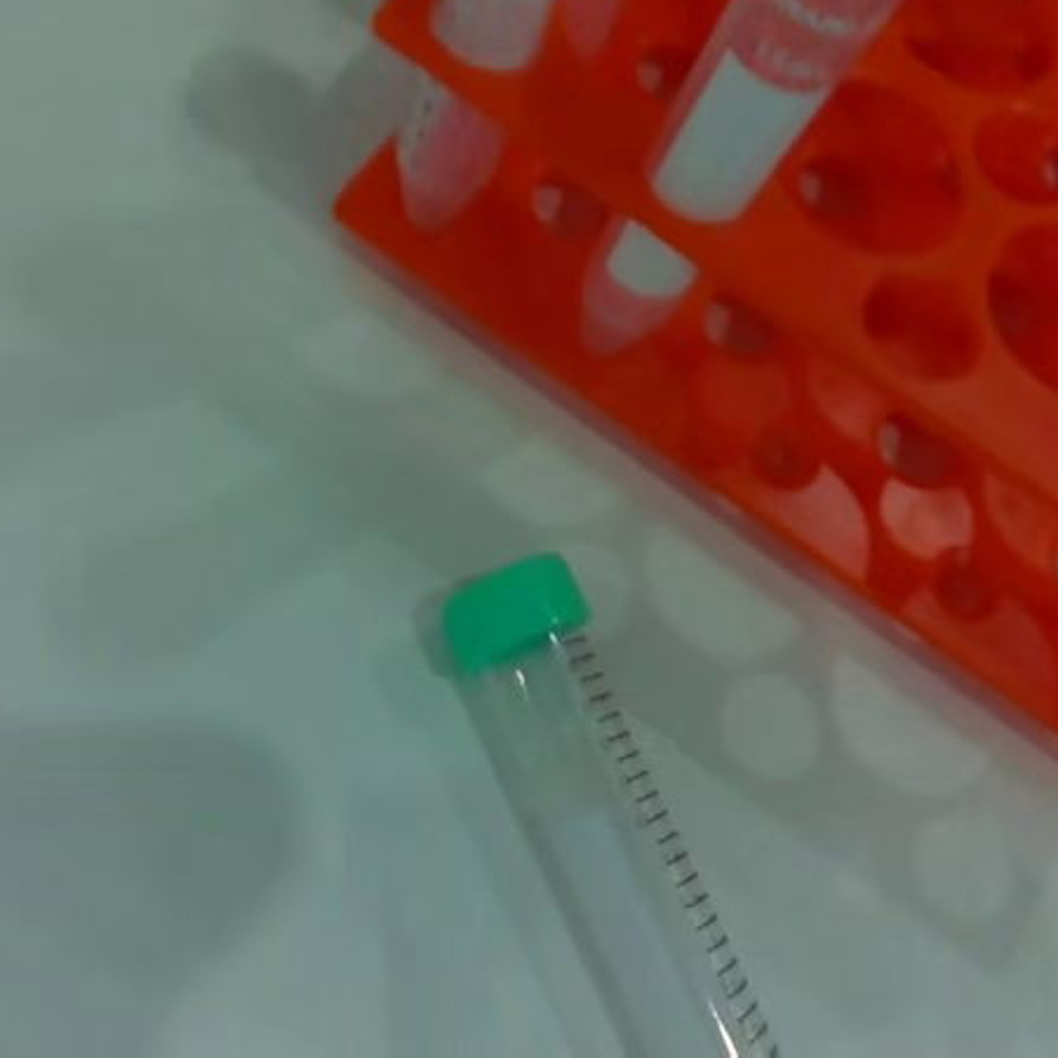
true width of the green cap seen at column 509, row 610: 0.012 meters
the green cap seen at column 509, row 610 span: 0.021 meters
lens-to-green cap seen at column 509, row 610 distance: 0.204 meters
